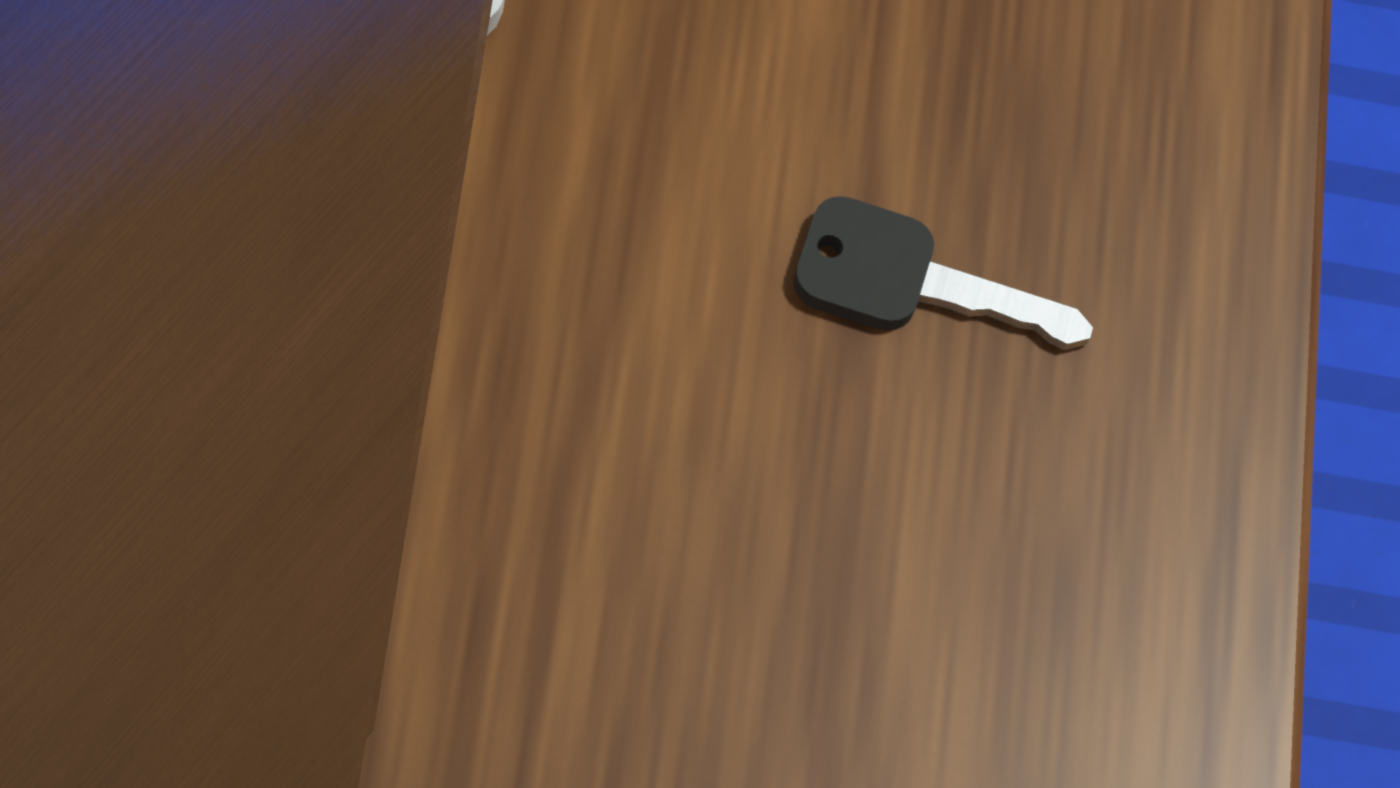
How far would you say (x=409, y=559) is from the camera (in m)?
0.529

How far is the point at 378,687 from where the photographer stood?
0.501m

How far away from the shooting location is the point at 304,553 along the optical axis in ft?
1.341

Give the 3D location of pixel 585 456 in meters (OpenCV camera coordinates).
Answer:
(-0.017, 0.009, 0.541)

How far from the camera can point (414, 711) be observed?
518 millimetres

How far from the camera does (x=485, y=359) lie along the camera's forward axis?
1.792 ft

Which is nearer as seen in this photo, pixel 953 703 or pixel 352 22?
pixel 352 22

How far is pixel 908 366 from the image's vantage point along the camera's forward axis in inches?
21.88

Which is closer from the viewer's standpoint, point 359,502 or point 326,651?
point 359,502

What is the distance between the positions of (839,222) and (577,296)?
0.042 metres

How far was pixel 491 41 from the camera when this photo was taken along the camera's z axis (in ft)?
1.880

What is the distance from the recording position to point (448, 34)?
342 mm

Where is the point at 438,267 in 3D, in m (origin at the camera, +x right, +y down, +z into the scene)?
(-0.027, -0.013, 0.387)

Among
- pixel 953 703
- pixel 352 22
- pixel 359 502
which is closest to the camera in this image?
pixel 352 22

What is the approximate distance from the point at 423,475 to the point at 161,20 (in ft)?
0.857

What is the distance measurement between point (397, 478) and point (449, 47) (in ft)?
0.302

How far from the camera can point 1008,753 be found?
0.527 metres

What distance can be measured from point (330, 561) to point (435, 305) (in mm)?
34

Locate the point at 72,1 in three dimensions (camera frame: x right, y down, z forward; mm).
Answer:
(-44, -28, 260)

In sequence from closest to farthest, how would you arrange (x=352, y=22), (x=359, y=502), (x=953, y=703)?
(x=352, y=22), (x=359, y=502), (x=953, y=703)

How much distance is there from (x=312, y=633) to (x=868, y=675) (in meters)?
0.119

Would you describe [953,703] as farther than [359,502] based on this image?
Yes

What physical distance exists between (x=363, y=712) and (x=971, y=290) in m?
0.128
